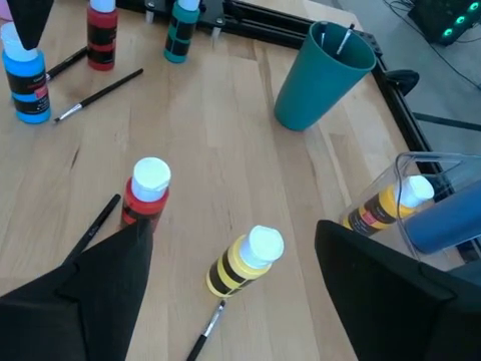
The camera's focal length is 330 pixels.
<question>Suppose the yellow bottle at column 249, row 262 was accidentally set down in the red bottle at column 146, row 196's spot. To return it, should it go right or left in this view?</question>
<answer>Right</answer>
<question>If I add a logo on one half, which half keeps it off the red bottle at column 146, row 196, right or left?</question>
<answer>Right</answer>
